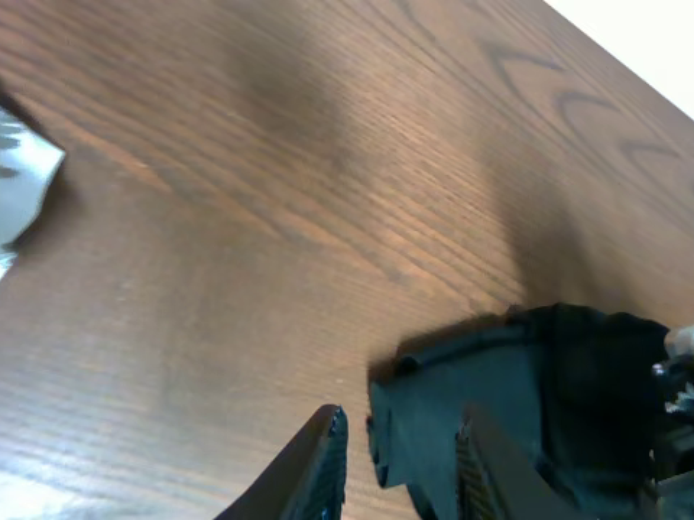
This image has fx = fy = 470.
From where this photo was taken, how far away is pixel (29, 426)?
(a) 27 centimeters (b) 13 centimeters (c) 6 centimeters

a

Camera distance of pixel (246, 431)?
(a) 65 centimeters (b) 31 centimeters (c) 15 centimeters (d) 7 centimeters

b

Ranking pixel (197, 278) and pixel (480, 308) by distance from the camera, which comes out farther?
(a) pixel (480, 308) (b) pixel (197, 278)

a

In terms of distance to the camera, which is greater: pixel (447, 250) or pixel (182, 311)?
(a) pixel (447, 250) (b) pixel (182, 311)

a

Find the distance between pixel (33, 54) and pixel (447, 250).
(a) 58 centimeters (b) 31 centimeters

b

